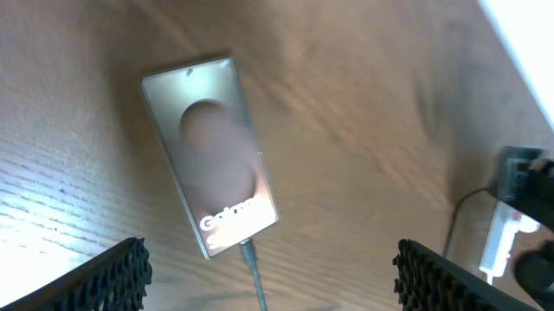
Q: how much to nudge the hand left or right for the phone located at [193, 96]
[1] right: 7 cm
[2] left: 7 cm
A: [2] left: 7 cm
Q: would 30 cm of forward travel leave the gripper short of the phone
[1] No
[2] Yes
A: [1] No
